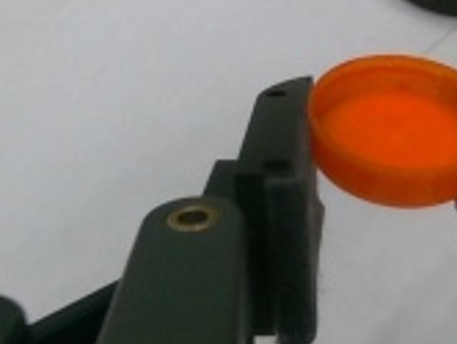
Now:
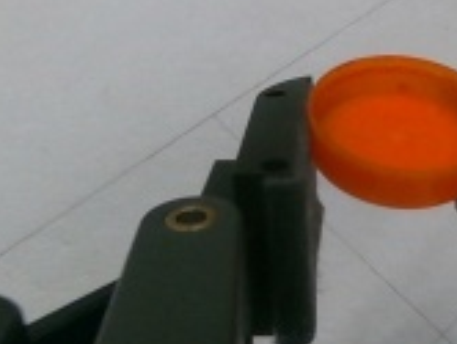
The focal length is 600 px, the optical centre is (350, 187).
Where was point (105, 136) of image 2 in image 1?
[71, 278]
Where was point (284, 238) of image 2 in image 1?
on the gripper
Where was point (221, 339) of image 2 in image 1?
on the gripper
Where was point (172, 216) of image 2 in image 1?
on the gripper
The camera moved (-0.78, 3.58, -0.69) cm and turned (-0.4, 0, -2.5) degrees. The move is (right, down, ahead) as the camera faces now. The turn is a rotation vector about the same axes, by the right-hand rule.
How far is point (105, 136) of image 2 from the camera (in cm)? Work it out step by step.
Same point in image 1: (71, 278)
Lens distortion: small
Corrected for the turn = (71, 278) rotated by (0.4, 0, 2.5) degrees = (68, 261)
Disparity in y = 261 - 136 = 125 px
Pixels from centre = 261 - 187 = 74 px
Depth = (focal length * move down - pixels from centre * move ahead) / disparity = (600 * 3.58 - 74 * (-0.69)) / 125 = (2148 - (-51.06)) / 125 = 2199.06 / 125 = 17.6 cm
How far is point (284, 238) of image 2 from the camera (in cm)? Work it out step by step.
Same point in image 1: it moves with the camera, so can't triangulate
Depth ≈ 8.3 cm
